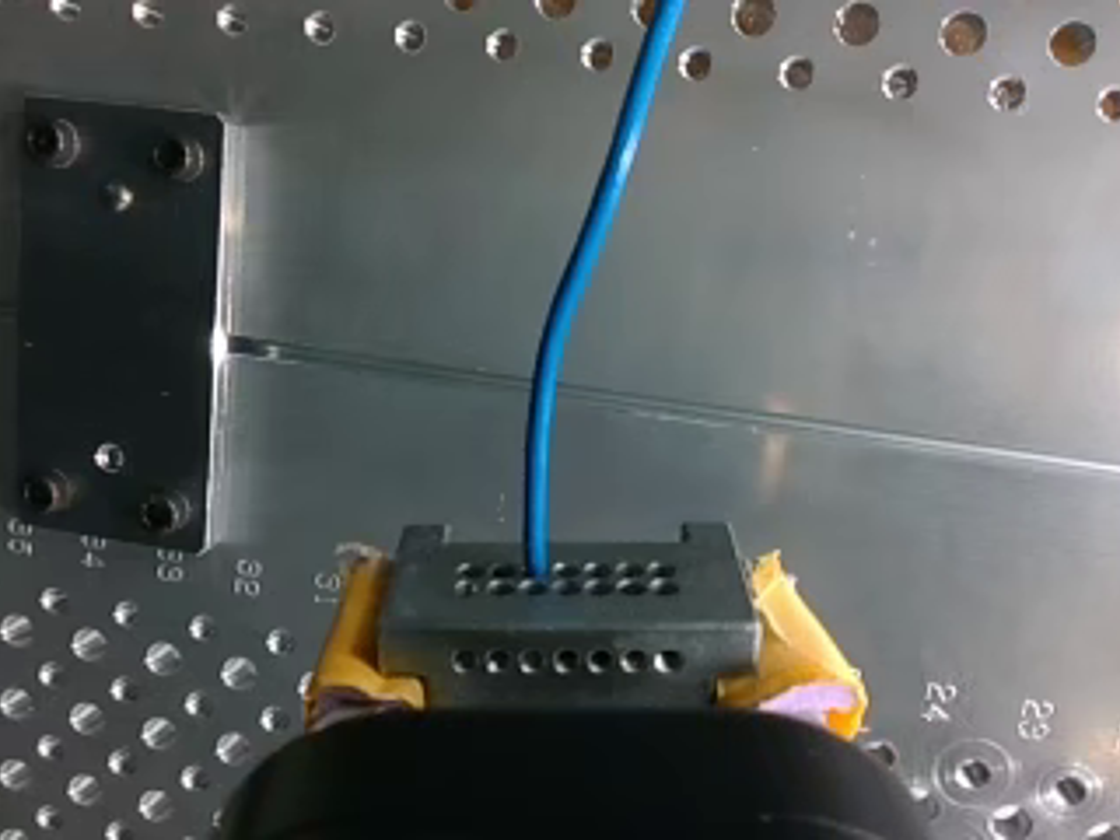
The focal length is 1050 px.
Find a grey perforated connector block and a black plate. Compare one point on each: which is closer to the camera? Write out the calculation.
Grey perforated connector block: at (572, 607), depth ≈ 11.6 cm
Black plate: at (120, 323), depth ≈ 24.2 cm
Compare the depths: 11.6 < 24.2
Answer: grey perforated connector block
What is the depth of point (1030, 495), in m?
0.22
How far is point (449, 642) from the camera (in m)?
0.11
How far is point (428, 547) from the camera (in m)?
0.13
